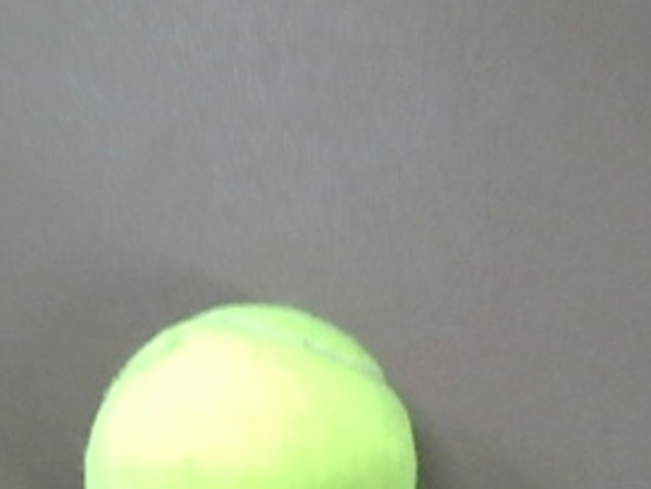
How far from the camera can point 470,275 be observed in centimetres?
23.4

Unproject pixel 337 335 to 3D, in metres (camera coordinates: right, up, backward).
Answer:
(0.003, -0.021, -0.211)

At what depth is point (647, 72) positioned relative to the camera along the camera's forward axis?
238 millimetres

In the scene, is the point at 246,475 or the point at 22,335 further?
the point at 22,335

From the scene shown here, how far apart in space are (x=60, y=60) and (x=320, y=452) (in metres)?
0.131

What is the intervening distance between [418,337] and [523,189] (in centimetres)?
4.6

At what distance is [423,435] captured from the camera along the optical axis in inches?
9.05

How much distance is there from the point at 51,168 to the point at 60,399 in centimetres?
6.1

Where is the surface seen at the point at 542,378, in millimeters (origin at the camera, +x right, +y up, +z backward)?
(54, -33, -230)

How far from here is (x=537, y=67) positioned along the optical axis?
240 mm

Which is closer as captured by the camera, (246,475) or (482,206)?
(246,475)

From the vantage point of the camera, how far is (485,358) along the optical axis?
0.232 m

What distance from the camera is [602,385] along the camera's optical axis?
0.229 meters

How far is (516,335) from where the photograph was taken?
23.2 cm

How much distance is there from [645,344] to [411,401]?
59 millimetres

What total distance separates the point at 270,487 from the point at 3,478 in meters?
0.090

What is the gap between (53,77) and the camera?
9.74 inches

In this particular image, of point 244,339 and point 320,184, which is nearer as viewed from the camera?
point 244,339

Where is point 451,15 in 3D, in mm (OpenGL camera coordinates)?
(33, 60, -243)

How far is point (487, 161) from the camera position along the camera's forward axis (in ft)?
0.780

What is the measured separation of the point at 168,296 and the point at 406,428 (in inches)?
2.80
